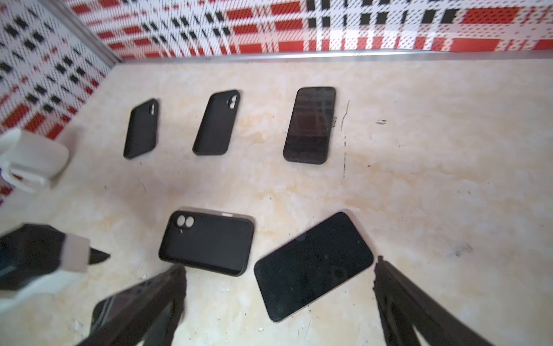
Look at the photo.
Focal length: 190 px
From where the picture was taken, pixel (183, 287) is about 9.4 cm away.
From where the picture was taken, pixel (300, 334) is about 22.6 cm away.
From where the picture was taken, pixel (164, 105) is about 48.4 cm away.
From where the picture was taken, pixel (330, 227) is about 26.0 cm away.
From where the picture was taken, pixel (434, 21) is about 35.6 cm away.
